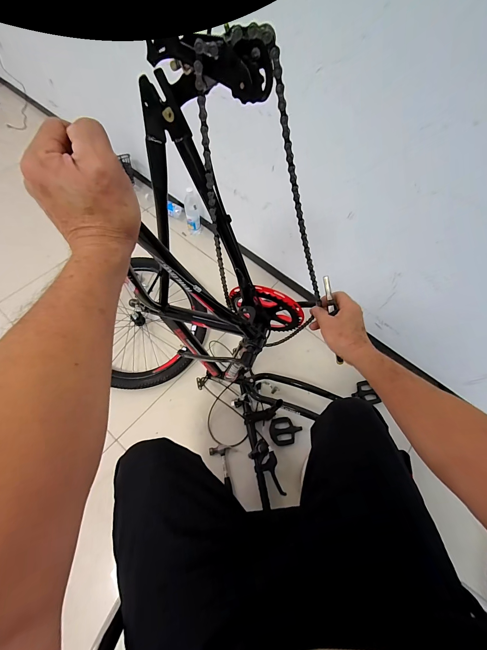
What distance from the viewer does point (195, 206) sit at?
4.208 feet

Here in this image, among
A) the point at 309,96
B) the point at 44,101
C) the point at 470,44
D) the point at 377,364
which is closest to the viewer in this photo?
the point at 377,364

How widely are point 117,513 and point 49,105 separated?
238.0 centimetres

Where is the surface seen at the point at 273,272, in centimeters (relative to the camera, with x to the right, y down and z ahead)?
(13.9, -24.7, 128.2)

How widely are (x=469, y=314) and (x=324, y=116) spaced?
694mm

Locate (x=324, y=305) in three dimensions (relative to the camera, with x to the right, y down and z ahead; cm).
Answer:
(15.0, -3.6, 51.0)

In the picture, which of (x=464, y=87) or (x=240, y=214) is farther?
(x=240, y=214)

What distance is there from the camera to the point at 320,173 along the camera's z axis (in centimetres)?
80.5

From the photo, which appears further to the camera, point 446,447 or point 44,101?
point 44,101

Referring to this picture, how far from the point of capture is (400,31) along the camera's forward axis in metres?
0.53

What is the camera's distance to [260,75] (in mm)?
247

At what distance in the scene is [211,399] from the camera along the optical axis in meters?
1.00

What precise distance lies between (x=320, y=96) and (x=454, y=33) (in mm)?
274

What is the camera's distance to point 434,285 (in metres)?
0.82

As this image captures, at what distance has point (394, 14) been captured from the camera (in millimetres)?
515

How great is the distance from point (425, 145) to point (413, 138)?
0.03 m

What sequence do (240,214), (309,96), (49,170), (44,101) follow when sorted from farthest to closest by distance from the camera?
1. (44,101)
2. (240,214)
3. (309,96)
4. (49,170)

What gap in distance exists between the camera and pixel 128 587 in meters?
0.38

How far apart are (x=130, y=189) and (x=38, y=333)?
13.6 centimetres

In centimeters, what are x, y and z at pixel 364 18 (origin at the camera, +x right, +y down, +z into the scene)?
(24.0, -60.6, 54.3)

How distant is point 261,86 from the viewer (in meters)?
0.26

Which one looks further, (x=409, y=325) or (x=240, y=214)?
(x=240, y=214)

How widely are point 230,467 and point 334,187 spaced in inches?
36.82
